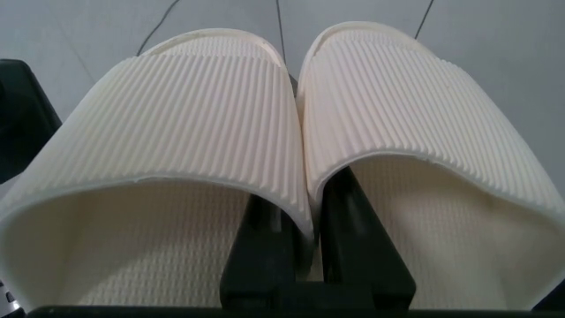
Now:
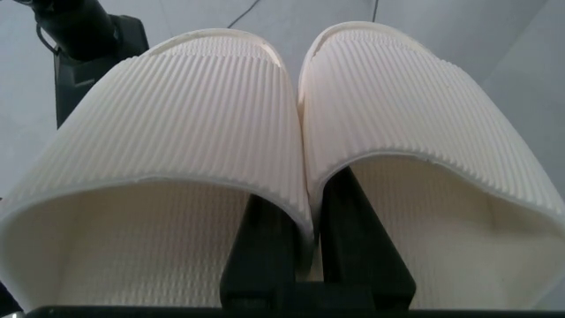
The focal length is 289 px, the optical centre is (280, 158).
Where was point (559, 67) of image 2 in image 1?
[450, 49]
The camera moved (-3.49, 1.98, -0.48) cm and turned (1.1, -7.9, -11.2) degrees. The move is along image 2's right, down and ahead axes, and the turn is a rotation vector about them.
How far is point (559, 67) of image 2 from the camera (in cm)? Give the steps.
Match in image 1: (450, 49)
Lens distortion: small
With the camera's turn undone = (450, 49) rotated by (-1.1, 7.9, 11.2) degrees = (527, 87)
Disparity in x = 527 - 559 = -32 px
Pixels from centre = 527 - 280 = 247 px
Depth = (focal length * move right - pixels from centre * move ahead) / disparity = (289 * (-3.49) - 247 * (-0.48)) / (-32) = (-1008.61 - (-118.56)) / (-32) = -890.05 / (-32) = 27.8 cm
